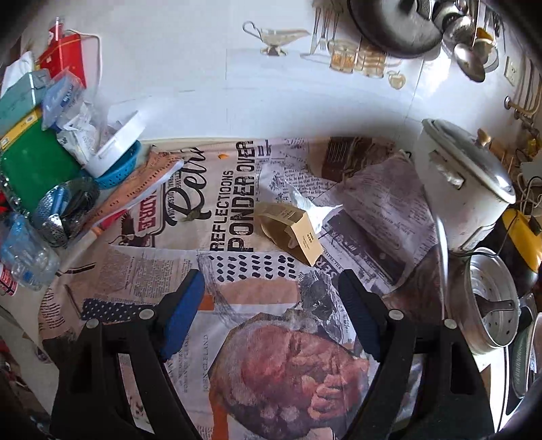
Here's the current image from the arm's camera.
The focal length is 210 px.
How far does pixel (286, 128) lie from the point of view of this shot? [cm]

43.8 cm from the camera.

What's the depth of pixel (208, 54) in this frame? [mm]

Its depth is about 308 mm.

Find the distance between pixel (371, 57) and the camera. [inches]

11.6 in from the camera.

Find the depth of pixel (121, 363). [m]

It's 0.169 m away.

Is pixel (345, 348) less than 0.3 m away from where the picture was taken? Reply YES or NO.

YES.

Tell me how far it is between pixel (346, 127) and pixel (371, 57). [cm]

18.1 cm or so.

